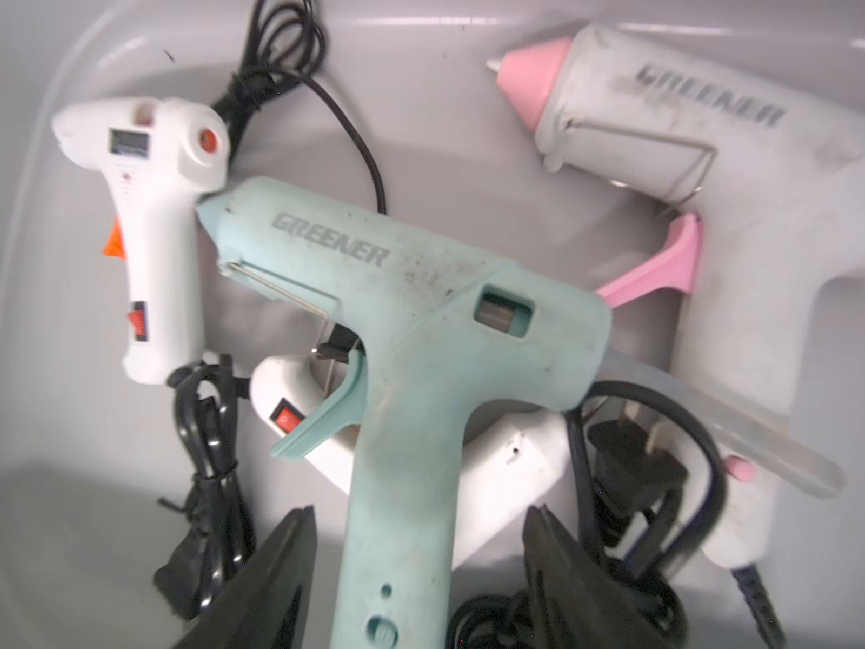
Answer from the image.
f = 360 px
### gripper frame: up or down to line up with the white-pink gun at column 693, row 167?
up

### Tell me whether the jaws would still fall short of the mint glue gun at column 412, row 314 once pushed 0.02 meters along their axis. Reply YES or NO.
YES

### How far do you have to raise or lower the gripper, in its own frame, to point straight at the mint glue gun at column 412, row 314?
0.038 meters up

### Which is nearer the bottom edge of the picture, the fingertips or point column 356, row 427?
the fingertips

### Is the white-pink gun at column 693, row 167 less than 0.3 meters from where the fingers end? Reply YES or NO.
YES

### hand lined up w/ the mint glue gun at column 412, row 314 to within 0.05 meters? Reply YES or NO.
YES

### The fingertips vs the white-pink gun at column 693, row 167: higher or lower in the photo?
lower

